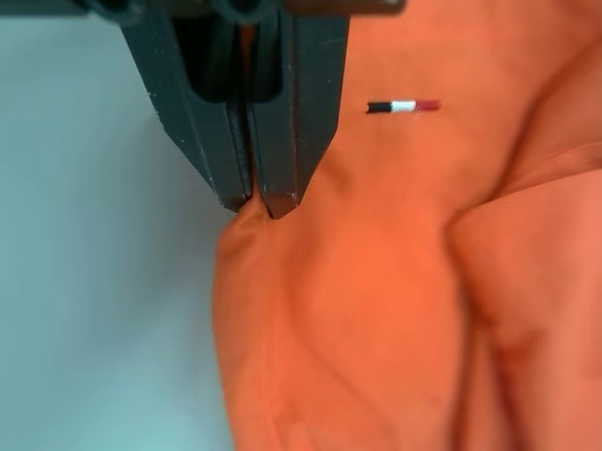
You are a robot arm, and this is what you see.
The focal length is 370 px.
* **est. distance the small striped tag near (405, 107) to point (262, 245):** 81 mm
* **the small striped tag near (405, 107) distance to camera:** 131 mm
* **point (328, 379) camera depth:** 106 mm
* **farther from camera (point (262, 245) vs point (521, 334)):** point (521, 334)
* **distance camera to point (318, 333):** 105 mm
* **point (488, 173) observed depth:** 150 mm
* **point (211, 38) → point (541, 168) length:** 141 mm
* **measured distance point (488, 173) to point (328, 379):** 104 mm
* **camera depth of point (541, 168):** 148 mm
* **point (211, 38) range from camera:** 65 mm
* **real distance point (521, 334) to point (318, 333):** 76 mm
